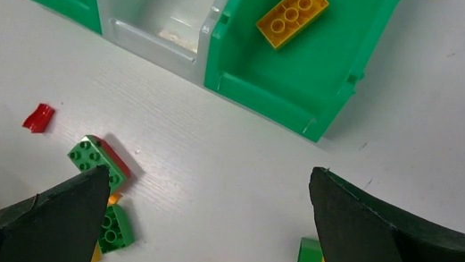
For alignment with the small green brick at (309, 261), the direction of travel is right.
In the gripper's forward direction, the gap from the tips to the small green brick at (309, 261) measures 3.2 centimetres.
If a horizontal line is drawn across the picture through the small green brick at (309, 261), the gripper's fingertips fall above it.
